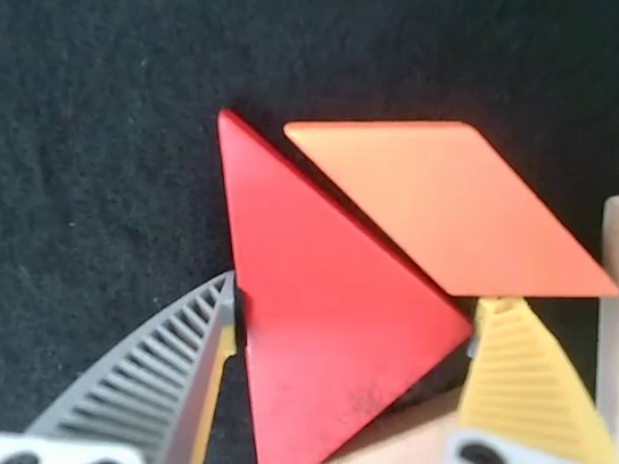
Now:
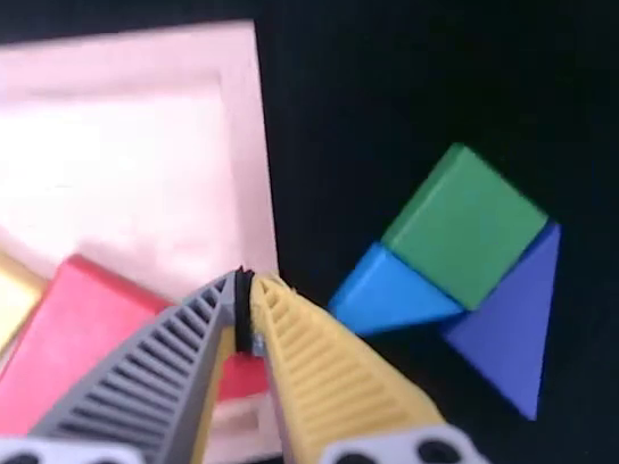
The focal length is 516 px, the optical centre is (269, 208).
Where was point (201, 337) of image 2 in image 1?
on the gripper
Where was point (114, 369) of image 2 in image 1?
on the gripper
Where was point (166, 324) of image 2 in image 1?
on the gripper
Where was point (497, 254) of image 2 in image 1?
out of view
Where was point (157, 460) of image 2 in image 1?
on the gripper
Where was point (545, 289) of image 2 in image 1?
out of view
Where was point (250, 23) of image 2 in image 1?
out of view
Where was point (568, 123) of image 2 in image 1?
out of view
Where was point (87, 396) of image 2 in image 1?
on the gripper
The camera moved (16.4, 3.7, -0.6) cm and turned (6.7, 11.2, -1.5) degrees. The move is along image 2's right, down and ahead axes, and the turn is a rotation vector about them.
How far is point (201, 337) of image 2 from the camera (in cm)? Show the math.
In image 1: it moves with the camera, so can't triangulate
Depth by eye ≈ 10.7 cm
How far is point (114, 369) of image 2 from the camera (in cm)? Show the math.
In image 1: it moves with the camera, so can't triangulate
Depth by eye ≈ 9.3 cm
